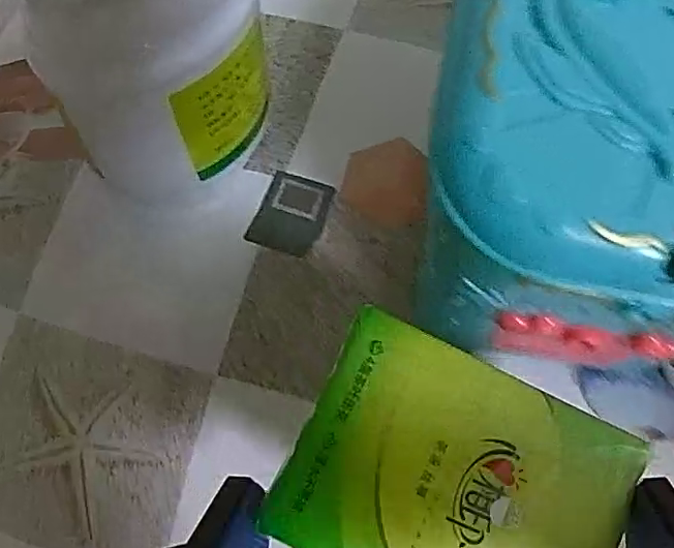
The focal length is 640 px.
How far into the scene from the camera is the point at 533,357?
0.555 feet

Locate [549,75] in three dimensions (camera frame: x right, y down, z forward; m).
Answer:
(0.034, -0.034, 0.098)

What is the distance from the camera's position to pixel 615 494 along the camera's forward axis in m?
0.10

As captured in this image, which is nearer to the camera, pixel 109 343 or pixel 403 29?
pixel 109 343

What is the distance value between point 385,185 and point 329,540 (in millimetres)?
115

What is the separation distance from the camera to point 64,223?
0.18 metres

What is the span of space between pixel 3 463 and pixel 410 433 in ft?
0.41

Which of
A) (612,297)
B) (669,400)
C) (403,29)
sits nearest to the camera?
(612,297)

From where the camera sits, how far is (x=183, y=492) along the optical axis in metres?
0.16

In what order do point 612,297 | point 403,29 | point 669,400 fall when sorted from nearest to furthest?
point 612,297
point 669,400
point 403,29

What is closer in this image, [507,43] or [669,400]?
[507,43]

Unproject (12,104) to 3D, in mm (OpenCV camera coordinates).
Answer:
(-118, -61, 201)

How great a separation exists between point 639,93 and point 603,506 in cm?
7.4

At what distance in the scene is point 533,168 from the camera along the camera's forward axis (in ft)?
0.30

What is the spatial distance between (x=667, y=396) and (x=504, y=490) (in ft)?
0.30

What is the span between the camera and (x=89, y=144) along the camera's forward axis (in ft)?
0.50

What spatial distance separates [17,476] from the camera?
0.16 meters

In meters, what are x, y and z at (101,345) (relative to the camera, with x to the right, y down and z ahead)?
(-0.067, 0.019, 0.171)

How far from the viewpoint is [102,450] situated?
0.16m

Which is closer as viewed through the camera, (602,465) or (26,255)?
(602,465)

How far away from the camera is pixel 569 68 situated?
98 mm

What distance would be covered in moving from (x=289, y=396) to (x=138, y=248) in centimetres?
6.3

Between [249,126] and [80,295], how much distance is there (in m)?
0.07
